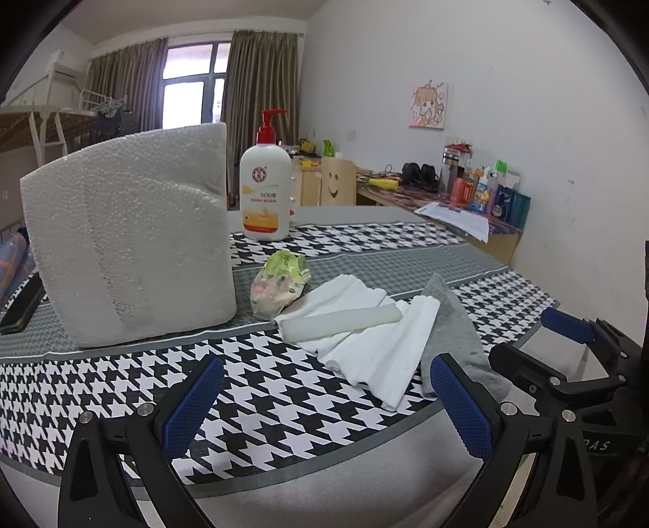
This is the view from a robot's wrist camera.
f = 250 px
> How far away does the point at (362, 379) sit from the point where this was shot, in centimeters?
15.8 cm.
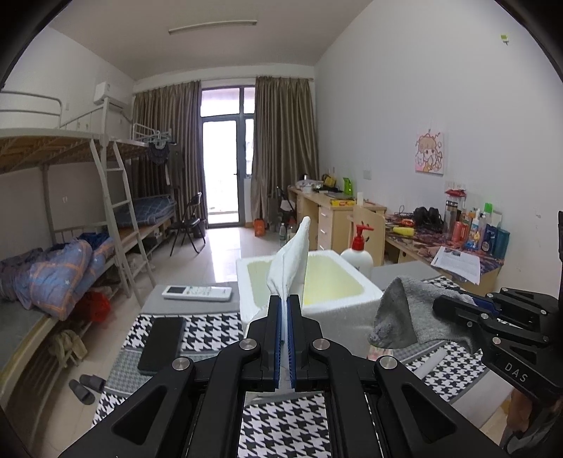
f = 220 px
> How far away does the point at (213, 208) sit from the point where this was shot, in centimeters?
376.0 cm.
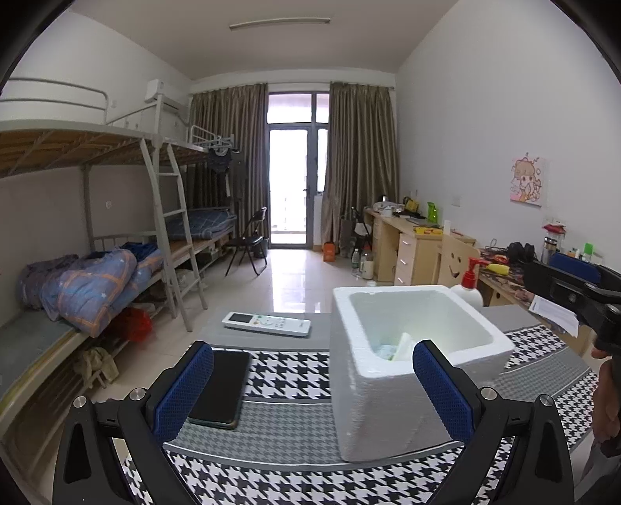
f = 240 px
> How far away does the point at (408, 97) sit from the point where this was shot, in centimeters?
276.0 cm.
